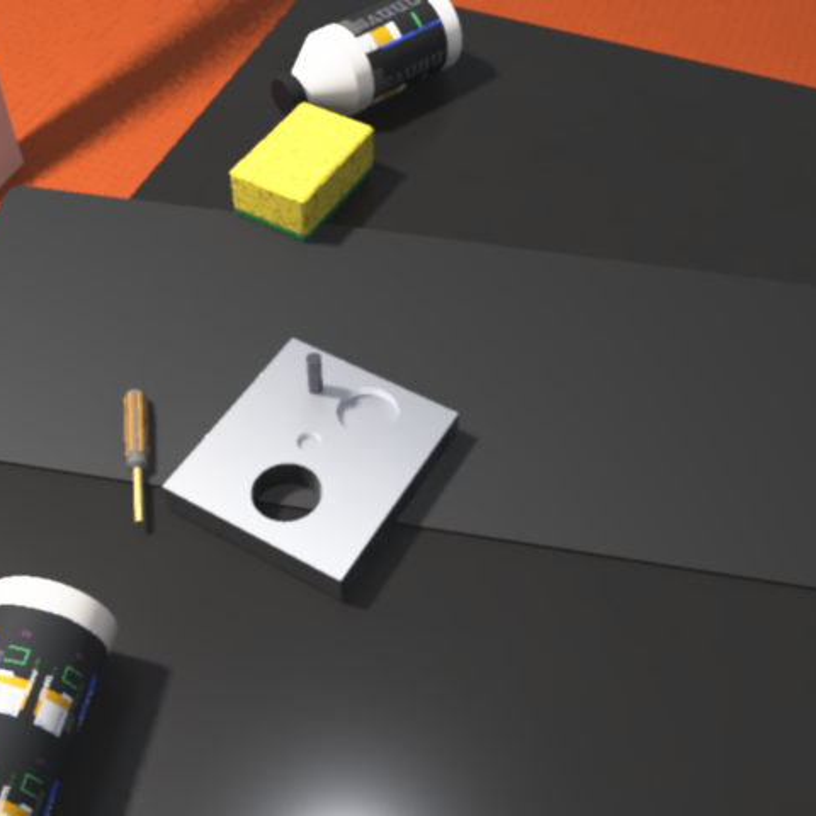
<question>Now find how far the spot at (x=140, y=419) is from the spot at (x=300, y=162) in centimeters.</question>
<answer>About 23.2 centimetres</answer>
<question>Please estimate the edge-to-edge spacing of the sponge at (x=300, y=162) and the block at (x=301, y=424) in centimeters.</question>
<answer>About 11.1 centimetres</answer>
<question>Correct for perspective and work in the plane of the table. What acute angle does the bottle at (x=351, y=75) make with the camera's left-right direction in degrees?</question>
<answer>About 41°</answer>
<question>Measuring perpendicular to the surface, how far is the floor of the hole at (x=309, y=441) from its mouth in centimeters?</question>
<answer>About 0.4 centimetres</answer>
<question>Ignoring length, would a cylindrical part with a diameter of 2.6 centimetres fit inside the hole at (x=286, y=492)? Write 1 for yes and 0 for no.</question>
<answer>1</answer>
